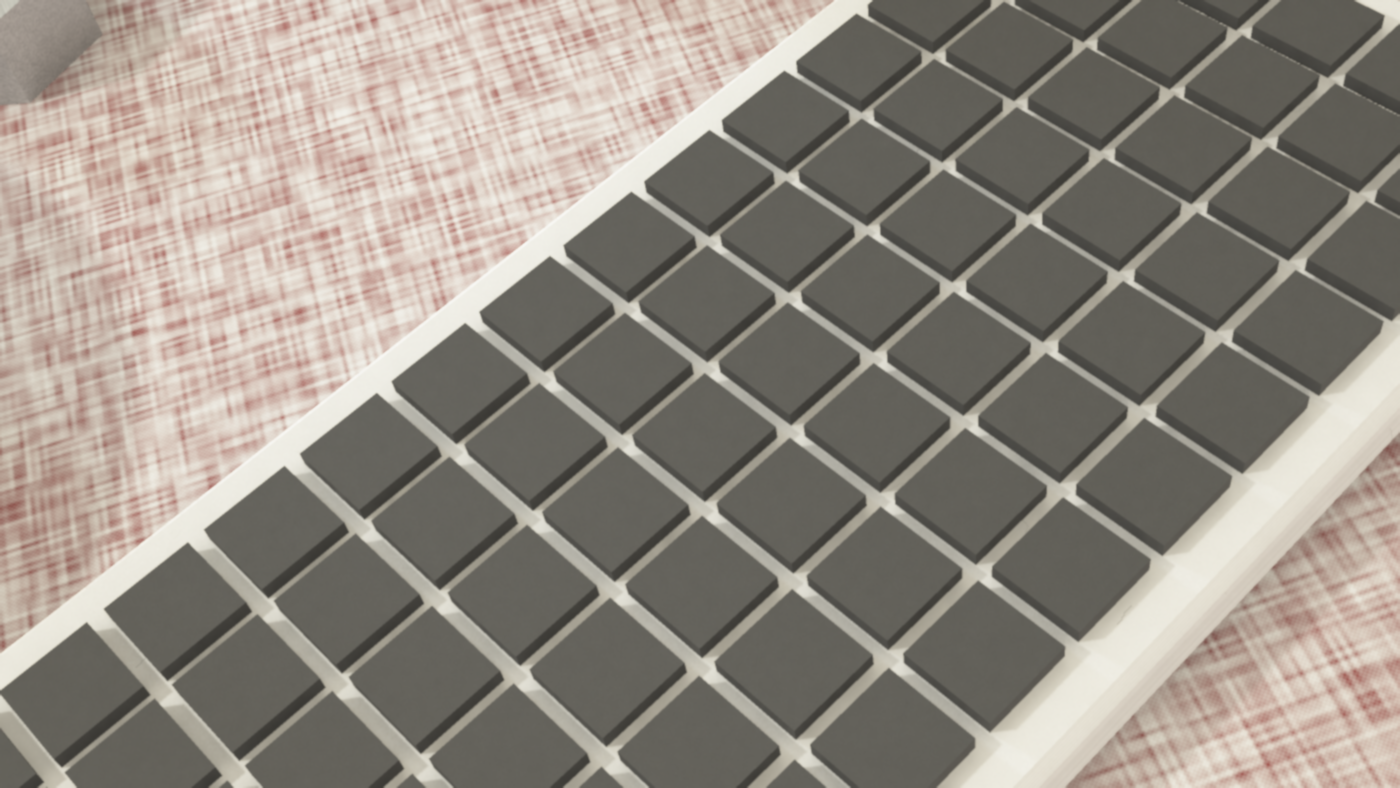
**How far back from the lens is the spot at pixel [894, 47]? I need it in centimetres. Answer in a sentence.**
The z-distance from the camera to the spot at pixel [894, 47] is 33.0 centimeters.

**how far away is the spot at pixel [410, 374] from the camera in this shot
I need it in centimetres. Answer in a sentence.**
Seen from the camera, the spot at pixel [410, 374] lies at a depth of 29.9 centimeters.

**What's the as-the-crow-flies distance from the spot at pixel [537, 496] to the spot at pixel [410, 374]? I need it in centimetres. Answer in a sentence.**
The direct distance between the spot at pixel [537, 496] and the spot at pixel [410, 374] works out to 3.4 centimeters.

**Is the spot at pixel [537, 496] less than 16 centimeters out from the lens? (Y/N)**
N

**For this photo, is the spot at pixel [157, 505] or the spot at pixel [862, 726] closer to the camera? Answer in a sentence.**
Of the spot at pixel [157, 505] and the spot at pixel [862, 726], the lower depth value goes to the spot at pixel [862, 726].

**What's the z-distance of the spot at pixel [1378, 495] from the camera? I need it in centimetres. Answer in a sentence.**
The spot at pixel [1378, 495] appears at a camera distance of 28.4 centimeters.

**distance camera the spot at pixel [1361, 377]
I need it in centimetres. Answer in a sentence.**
The estimated depth of the spot at pixel [1361, 377] from the camera is 28.0 centimeters.

